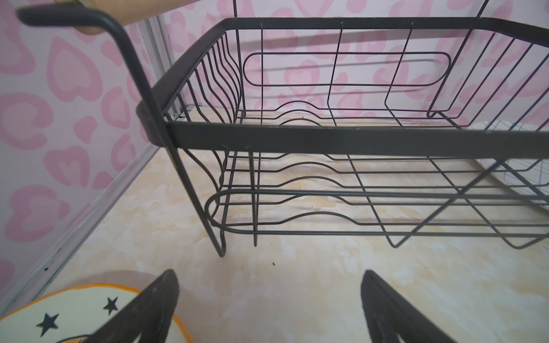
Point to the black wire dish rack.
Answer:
(327, 136)

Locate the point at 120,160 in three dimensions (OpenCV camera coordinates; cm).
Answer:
(-26.4, -1.9, 34.7)

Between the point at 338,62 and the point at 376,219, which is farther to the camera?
the point at 338,62

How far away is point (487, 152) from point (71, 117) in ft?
1.365

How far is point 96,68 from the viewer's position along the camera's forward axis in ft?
0.946

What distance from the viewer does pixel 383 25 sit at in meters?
0.311

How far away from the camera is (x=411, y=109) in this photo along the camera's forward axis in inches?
16.40

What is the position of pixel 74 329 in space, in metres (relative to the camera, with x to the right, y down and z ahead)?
(-0.149, 0.115, 0.148)

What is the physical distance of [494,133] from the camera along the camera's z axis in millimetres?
85

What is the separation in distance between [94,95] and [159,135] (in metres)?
0.305

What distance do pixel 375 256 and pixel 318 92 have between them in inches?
12.90

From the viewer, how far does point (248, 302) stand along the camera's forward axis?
17.4cm

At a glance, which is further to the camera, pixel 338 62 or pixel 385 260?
pixel 338 62

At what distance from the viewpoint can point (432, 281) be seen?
0.187 m

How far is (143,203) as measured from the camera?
0.247m

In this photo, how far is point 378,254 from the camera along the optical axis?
20.5 centimetres

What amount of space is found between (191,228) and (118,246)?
7.6 centimetres
